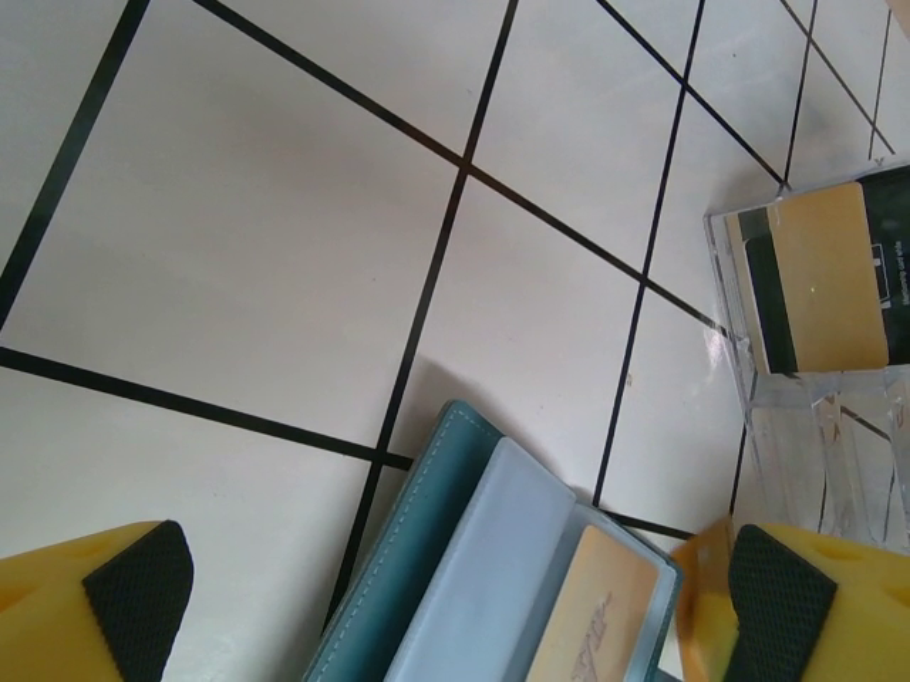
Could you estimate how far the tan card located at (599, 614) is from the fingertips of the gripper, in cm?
14.1
